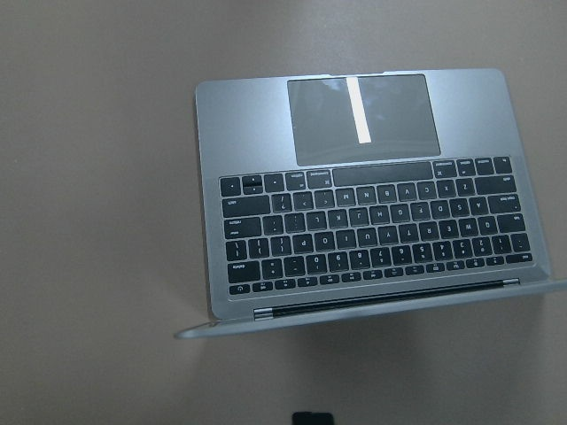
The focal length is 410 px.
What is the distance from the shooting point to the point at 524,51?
430 mm

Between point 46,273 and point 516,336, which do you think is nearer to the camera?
point 46,273

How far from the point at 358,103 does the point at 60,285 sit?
11.97 inches

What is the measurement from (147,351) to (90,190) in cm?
14.3

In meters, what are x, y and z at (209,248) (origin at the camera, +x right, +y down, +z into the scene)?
(-0.062, 0.028, 0.346)

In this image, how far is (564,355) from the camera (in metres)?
0.365

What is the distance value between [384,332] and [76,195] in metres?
0.288

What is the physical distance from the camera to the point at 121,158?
1.187ft

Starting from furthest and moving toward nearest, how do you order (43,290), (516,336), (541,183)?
(541,183)
(516,336)
(43,290)

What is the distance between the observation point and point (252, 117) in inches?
14.74

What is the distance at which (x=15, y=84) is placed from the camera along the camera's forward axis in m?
0.366

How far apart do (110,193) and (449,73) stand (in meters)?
0.339

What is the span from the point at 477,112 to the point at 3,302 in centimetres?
45.1

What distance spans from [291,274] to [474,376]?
0.595ft

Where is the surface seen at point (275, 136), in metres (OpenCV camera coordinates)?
(-0.007, -0.071, 0.372)

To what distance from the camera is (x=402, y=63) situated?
41.2 cm

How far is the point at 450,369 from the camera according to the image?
1.156ft

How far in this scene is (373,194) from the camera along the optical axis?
36.8 centimetres

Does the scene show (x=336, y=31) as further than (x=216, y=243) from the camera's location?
Yes

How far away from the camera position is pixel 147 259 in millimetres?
346

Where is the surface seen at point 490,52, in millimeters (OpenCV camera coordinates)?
(214, -168, 426)

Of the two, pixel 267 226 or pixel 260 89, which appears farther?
pixel 260 89

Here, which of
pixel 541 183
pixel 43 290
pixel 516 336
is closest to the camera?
pixel 43 290
